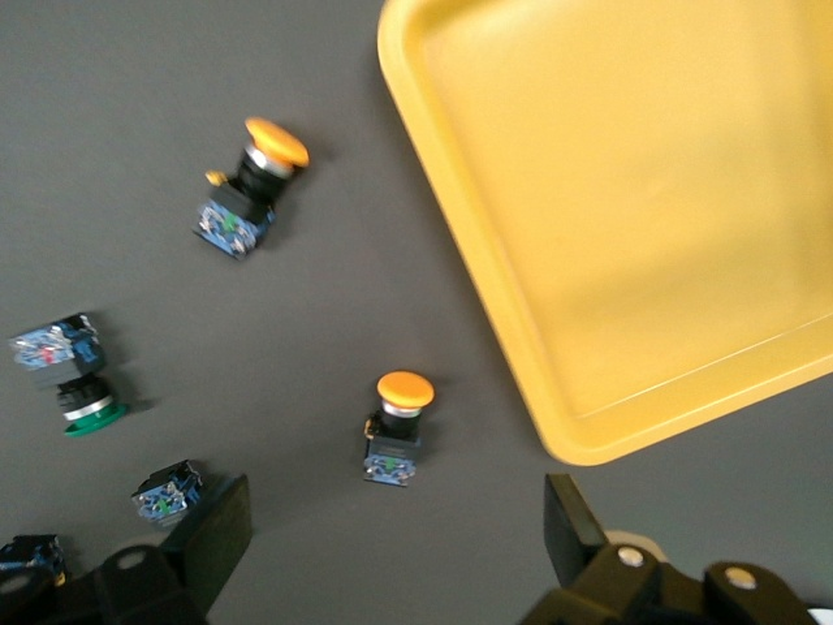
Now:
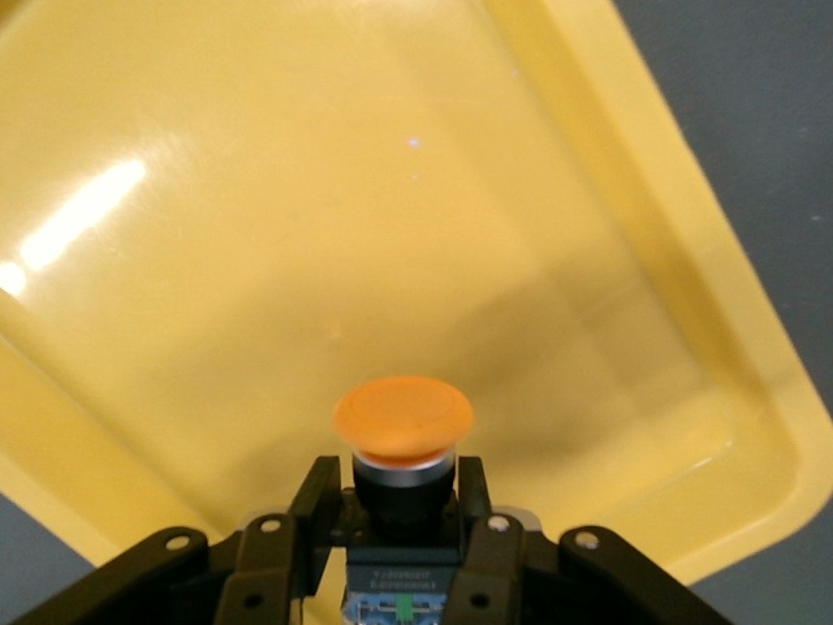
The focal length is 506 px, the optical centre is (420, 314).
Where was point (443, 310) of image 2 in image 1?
[715, 189]
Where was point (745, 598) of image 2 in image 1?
[813, 420]
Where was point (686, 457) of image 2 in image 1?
[811, 312]
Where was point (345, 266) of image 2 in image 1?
[675, 150]
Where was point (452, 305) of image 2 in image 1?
[721, 187]
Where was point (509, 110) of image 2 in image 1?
[790, 82]
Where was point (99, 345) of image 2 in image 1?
[515, 168]
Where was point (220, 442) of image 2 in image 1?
[557, 248]
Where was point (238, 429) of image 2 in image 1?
[571, 241]
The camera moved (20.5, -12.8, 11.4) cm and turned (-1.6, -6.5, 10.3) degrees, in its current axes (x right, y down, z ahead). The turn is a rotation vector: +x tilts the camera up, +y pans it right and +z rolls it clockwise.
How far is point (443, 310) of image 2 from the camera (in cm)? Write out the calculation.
Match in image 1: (715, 189)
Lens distortion: small
Corrected for the turn = (715, 189) rotated by (1.6, 6.5, -10.3) degrees = (769, 103)
Parallax in x = 769 - 443 = 326 px
Pixels from centre = 769 - 420 = 349 px
Depth = (focal length * move right - pixels from centre * move ahead) / parallax = (506 * 20.5 - 349 * 11.4) / 326 = (10373 - 3978.6) / 326 = 6394.4 / 326 = 19.6 cm
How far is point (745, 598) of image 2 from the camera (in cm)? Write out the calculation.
Match in image 1: (813, 420)
Lens distortion: small
Corrected for the turn = (813, 420) rotated by (1.6, 6.5, -10.3) degrees = (926, 331)
Parallax in y = 331 - 598 = -267 px
Pixels from centre = 331 - 314 = 17 px
Depth = (focal length * move down - pixels from centre * move ahead) / parallax = (506 * (-12.8) - 17 * 11.4) / (-267) = (-6476.8 - 193.8) / (-267) = -6670.6 / (-267) = 25.0 cm
